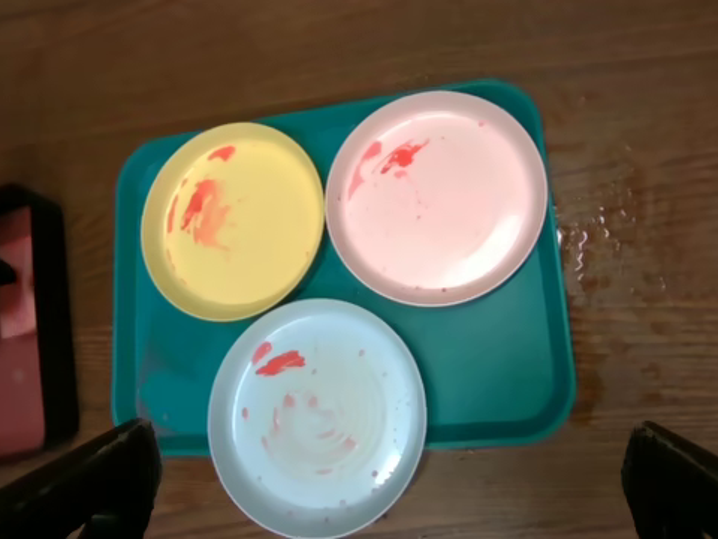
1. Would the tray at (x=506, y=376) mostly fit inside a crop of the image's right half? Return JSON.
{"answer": "yes"}
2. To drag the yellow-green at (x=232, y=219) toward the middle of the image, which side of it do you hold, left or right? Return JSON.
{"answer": "right"}
